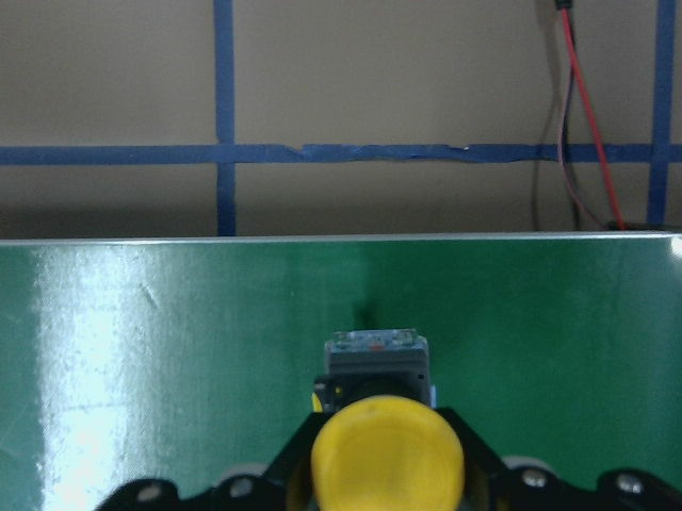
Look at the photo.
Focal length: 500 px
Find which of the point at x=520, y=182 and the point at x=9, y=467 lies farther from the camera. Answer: Farther: the point at x=520, y=182
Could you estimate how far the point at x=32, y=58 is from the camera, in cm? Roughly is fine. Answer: Roughly 27cm from the viewpoint.
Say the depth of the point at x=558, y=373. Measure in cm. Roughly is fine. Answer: Estimated at 21cm.
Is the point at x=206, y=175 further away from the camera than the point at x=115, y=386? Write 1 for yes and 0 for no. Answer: 1
